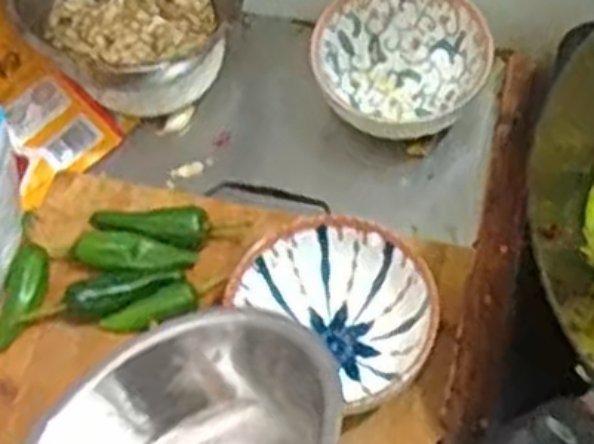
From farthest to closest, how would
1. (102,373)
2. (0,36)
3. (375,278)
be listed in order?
(0,36), (375,278), (102,373)

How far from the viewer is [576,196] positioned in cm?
60.3

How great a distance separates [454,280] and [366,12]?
0.205 metres

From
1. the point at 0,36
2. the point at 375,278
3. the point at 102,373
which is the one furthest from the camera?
the point at 0,36

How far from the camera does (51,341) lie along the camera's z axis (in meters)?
0.645

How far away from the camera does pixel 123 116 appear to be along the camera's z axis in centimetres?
75.9

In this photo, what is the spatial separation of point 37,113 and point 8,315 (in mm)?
160

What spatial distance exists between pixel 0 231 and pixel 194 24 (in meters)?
0.199

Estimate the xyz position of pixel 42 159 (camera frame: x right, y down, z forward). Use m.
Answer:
(-0.175, -0.043, 0.740)

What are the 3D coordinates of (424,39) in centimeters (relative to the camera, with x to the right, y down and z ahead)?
(8.9, -12.8, 75.0)

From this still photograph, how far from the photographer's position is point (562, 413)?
459 millimetres

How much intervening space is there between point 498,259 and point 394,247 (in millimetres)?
89

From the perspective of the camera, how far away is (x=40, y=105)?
0.743m

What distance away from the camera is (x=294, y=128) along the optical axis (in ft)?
2.572

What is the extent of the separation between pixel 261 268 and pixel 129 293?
84 millimetres

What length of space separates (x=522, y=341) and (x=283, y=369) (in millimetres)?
212

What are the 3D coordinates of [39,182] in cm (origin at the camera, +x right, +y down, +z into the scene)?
(-17.5, -2.7, 73.2)

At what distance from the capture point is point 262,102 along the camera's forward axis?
0.799 meters

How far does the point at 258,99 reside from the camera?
0.800 metres

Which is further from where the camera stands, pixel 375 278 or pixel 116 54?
pixel 116 54

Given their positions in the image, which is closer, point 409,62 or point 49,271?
point 49,271

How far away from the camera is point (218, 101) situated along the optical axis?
80.0cm
